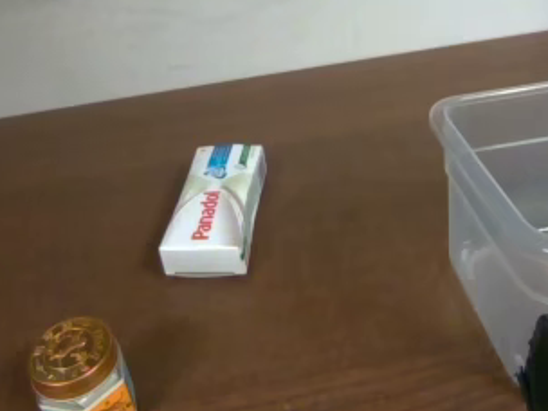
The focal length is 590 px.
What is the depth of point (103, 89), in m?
0.618
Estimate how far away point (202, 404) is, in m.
0.285
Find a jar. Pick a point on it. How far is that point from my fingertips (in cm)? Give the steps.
Where the fingertips would meet: at (243, 350), depth ≈ 9.5 cm
Jar: at (80, 377), depth ≈ 24.8 cm
Ahead = object depth − fingertip depth = 24.8 − 9.5 = 15.3 cm
Right of the fingertips ≈ -7.1 cm
Down from the fingertips ≈ 6.6 cm
Total distance = √(ahead² + right² + down²) = √(15.3² + (-7.1)² + 6.6²) = 18.1 cm
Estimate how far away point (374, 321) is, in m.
0.316
